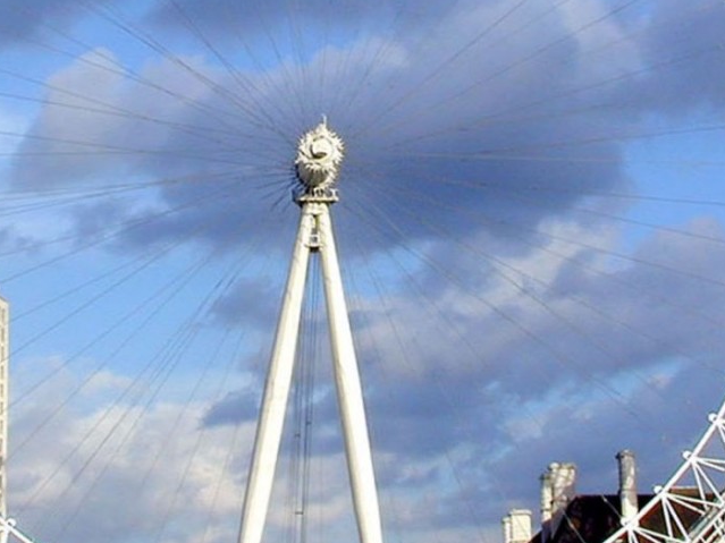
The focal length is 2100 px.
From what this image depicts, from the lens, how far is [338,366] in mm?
70308

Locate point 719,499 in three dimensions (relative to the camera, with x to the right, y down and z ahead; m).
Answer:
(11.77, 7.51, 69.71)

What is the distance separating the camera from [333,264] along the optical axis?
7167 centimetres

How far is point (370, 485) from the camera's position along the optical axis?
69612 millimetres

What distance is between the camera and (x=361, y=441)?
229 ft

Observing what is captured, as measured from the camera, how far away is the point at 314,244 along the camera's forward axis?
72.3 meters

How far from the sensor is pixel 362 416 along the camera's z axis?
230ft

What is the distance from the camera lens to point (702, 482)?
6980 cm

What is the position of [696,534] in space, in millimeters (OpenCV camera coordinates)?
(10919, 8610, 69299)

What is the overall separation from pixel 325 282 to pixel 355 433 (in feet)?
17.7

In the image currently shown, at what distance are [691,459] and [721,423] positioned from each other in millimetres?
1589

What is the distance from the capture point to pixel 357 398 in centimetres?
7011

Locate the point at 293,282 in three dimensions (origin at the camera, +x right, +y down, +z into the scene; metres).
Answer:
(-2.35, 0.39, 71.29)

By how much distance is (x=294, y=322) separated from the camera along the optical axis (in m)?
70.5
